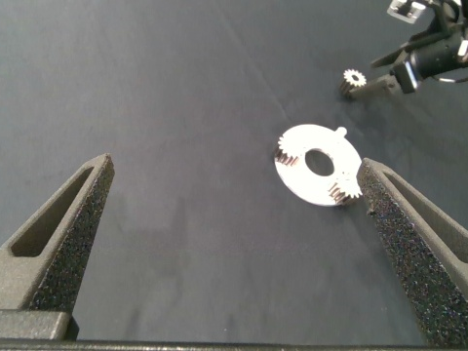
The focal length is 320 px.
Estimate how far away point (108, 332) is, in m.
0.33
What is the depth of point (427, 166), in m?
0.52
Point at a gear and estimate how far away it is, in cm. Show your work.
Location: (353, 81)
Opposite edges: (340, 90), (360, 73)
Size in pixels = √((360 − 340)² + (90 − 73)²) = 26 px
Physical size ≈ 4.5 cm
Distance = focal length × physical size / size in pixels = 320 × 4.5 / 26 = 55.4 cm
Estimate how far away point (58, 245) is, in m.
0.08
